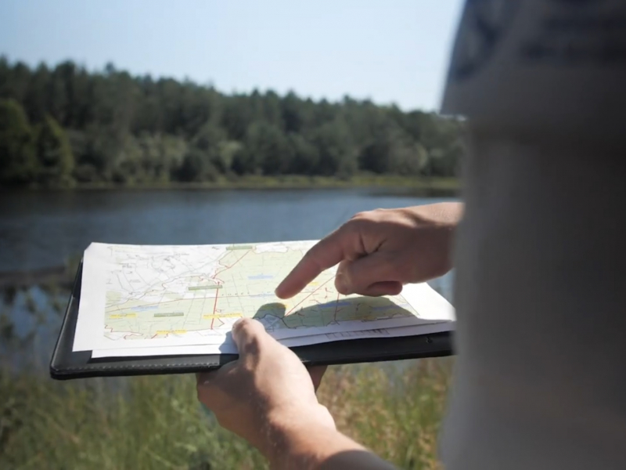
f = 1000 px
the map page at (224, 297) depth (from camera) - 82 cm
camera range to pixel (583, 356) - 40 cm
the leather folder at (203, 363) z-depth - 72 cm
